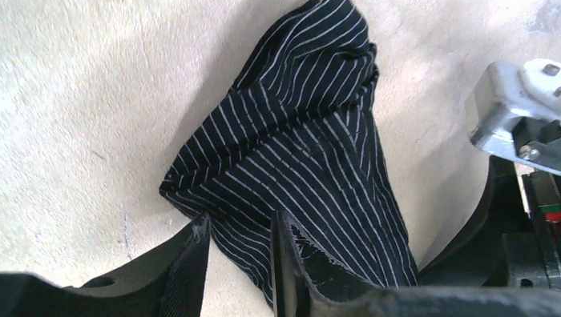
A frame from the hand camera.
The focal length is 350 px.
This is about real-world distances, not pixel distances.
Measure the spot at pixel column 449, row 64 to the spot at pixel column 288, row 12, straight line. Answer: About 4.3 inches.
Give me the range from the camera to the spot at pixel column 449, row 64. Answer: About 8.0 inches.
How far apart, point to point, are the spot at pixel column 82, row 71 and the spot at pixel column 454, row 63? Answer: About 7.6 inches.
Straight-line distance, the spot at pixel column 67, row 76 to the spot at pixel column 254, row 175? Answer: About 3.4 inches.
